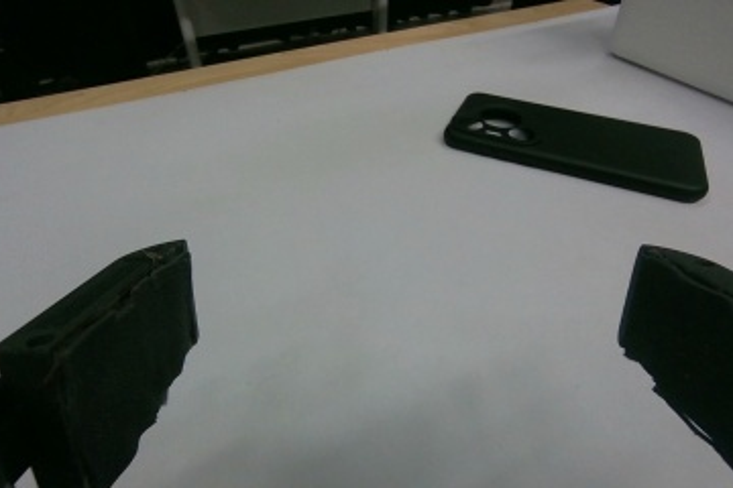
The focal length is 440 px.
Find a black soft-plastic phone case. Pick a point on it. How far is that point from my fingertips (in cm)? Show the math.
Where the fingertips would meet: pixel (404, 273), depth: about 11.4 cm
Black soft-plastic phone case: pixel (619, 153), depth: about 28.6 cm
Ahead = object depth - fingertip depth = 28.6 - 11.4 = 17.2 cm
Right of the fingertips: about 15.5 cm
Down from the fingertips: about -6.7 cm
Total distance = sqrt(ahead^2 + right^2 + down^2) = sqrt(17.2^2 + 15.5^2 + (-6.7)^2) = 24.1 cm
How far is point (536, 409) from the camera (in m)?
0.170
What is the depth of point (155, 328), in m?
0.076
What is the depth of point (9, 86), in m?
1.376
